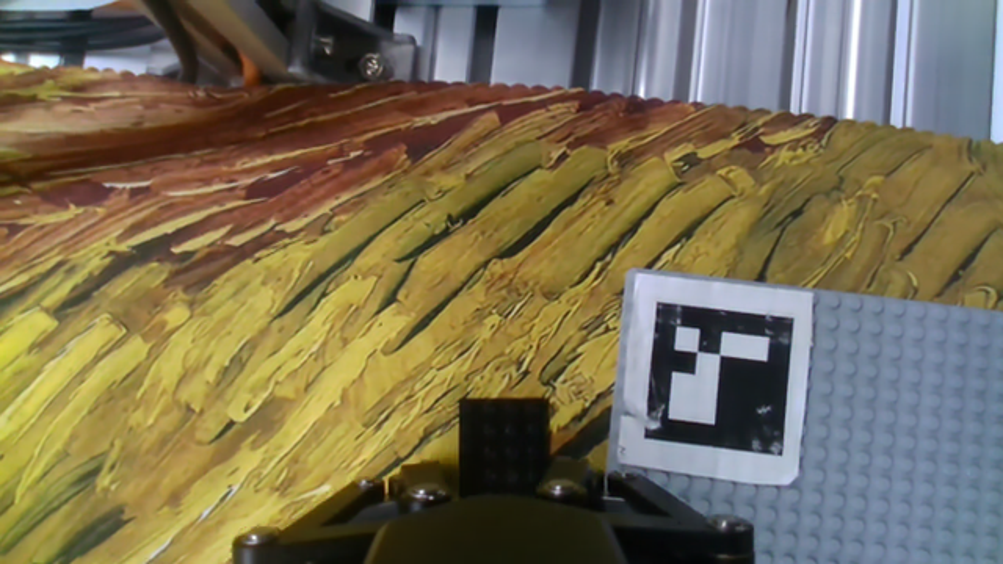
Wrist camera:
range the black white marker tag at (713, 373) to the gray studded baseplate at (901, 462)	74 millimetres.
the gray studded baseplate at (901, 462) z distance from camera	256 millimetres.
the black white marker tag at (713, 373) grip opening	68 millimetres.
